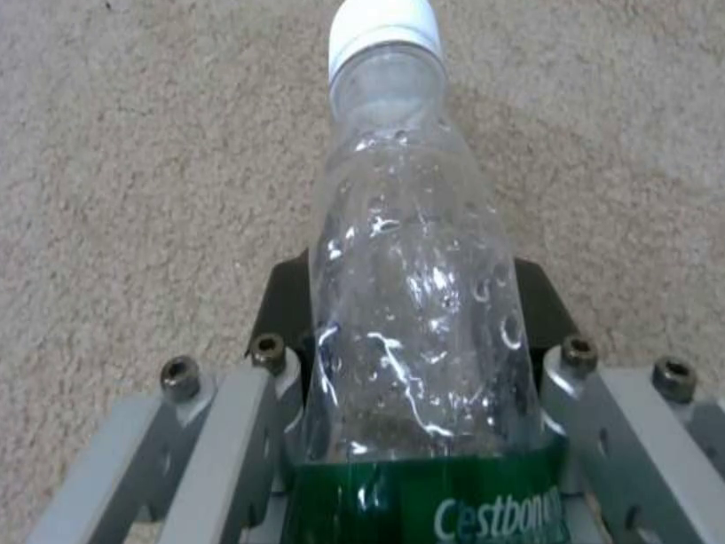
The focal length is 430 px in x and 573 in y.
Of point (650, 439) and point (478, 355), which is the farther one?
point (478, 355)

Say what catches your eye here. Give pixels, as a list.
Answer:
- clear plastic bottle [413,308]
- green label [430,507]

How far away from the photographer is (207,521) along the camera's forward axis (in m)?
0.062

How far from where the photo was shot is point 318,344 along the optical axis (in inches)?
3.99

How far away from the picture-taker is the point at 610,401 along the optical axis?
3.10 inches

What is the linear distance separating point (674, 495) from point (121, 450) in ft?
0.287

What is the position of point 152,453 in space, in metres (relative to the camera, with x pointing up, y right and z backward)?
(-0.025, -0.038, -0.080)

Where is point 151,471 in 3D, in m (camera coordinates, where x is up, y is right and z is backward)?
(-0.027, -0.038, -0.079)

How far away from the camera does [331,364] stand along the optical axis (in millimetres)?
97

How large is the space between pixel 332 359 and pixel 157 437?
36 mm

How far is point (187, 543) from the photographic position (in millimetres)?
60

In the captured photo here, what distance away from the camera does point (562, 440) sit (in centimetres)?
9.3

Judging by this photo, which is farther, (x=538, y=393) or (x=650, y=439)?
(x=538, y=393)

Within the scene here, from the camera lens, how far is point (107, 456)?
0.074 meters

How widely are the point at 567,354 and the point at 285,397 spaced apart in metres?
0.061

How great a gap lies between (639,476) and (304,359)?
0.068 m

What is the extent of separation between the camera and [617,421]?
0.077 meters
